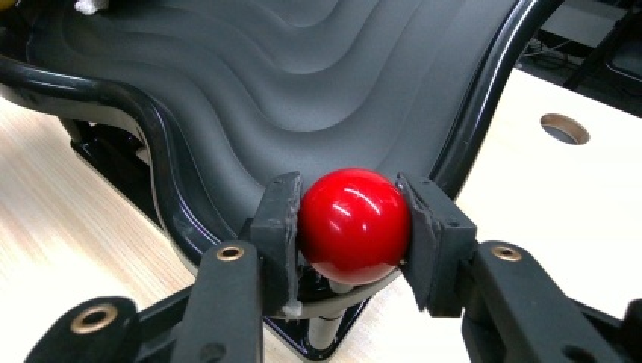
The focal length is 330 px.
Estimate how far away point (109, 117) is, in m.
0.160
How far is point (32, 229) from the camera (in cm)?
23.5
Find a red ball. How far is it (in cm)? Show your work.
Pixel: (353, 214)
Edges: (354, 168), (354, 283)
Size in pixels = 283 − 168 = 115 px
Physical size ≈ 3.2 cm
Distance = focal length × physical size ÷ size in pixels = 330 × 3.2 ÷ 115 = 9.2 cm
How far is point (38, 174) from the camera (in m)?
0.265
